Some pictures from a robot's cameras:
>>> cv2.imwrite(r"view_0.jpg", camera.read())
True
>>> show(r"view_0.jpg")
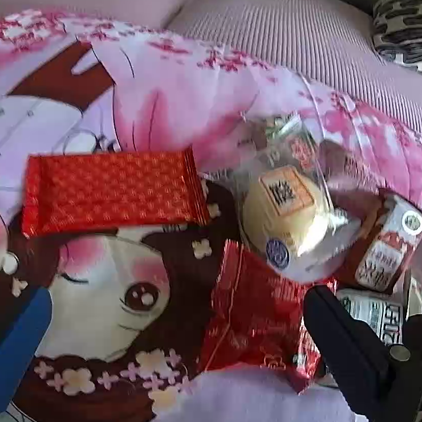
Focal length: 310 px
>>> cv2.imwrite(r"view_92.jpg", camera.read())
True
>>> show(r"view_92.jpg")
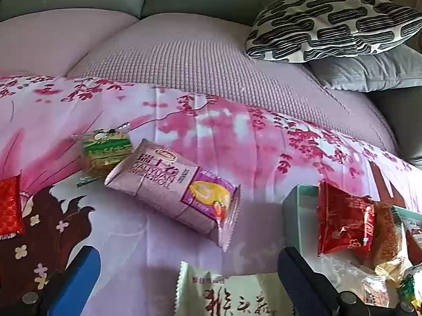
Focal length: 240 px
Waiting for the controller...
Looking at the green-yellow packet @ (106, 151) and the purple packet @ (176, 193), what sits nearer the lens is the purple packet.
